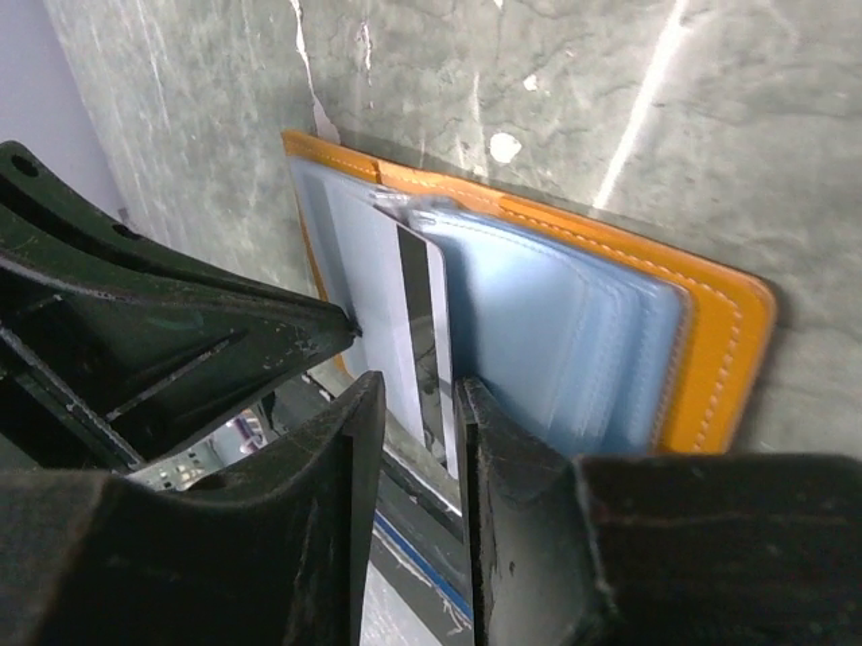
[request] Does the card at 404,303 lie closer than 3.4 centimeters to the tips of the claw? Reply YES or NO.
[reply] YES.
